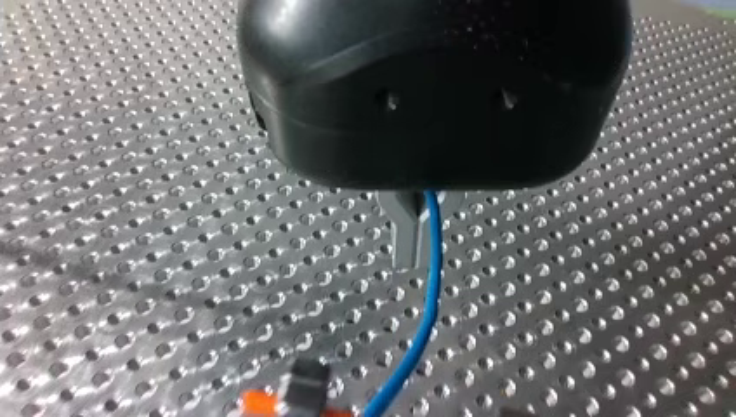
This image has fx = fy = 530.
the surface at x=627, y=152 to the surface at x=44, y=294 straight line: 389 millimeters.
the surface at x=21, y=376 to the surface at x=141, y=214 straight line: 104 millimeters.
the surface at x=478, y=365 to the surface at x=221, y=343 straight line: 126 millimeters.
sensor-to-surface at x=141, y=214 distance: 305 millimeters.
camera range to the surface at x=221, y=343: 255 millimeters.
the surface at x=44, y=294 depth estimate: 263 millimeters.
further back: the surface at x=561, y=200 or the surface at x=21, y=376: The surface at x=561, y=200.
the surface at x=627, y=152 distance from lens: 398 millimeters.
